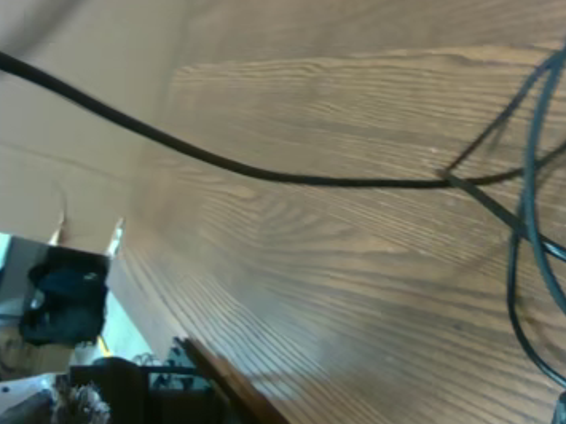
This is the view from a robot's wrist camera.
Does the spot at pixel x=415, y=206 or the spot at pixel x=93, y=34 sit farther from the camera? the spot at pixel x=93, y=34
depth from camera for the spot at pixel x=51, y=233 37.8 in
When you look at this photo, can you tell me which of the two, the spot at pixel x=58, y=233 or the spot at pixel x=466, y=201, is positioned farther away from the camera that took it? the spot at pixel x=58, y=233
How far is the spot at pixel x=359, y=324 from where the picture was taken? 16.4 in
